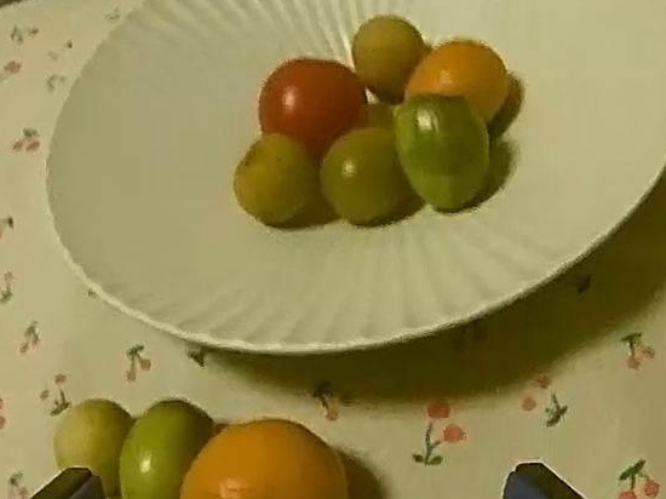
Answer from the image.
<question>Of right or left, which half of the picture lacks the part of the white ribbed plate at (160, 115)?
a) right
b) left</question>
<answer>a</answer>
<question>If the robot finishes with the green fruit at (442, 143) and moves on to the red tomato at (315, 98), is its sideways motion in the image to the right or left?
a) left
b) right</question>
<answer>a</answer>
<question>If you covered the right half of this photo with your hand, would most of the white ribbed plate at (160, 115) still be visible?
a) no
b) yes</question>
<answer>b</answer>
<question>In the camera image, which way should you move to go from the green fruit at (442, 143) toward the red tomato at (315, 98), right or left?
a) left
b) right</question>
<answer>a</answer>
